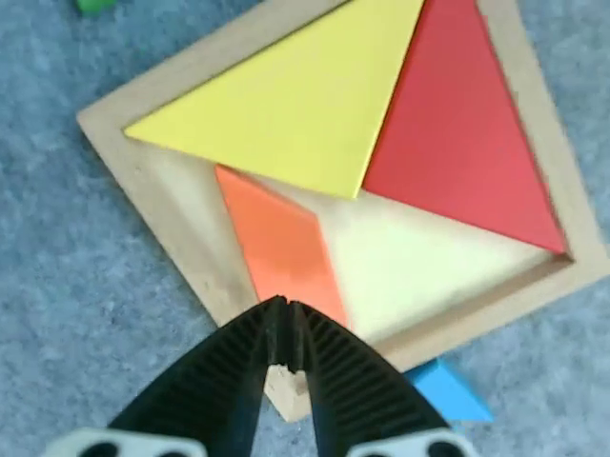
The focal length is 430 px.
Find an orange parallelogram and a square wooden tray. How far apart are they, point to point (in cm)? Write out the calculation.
Orange parallelogram: pixel (281, 248), depth ~ 13.1 cm
Square wooden tray: pixel (171, 239), depth ~ 12.7 cm
Gap in the image plane ~ 3.2 cm
Depth gap = 13.1 - 12.7 = 0.4 cm
Total distance = sqrt(gap in the image plane**2 + depth gap**2) = sqrt(3.2**2 + 0.4**2) = 3.2 cm
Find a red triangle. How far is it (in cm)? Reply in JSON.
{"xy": [457, 134], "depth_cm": 12.3}
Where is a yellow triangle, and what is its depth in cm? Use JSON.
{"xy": [294, 105], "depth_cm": 11.6}
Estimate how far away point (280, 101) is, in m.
0.116
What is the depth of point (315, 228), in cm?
13.1
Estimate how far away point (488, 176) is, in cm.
12.7
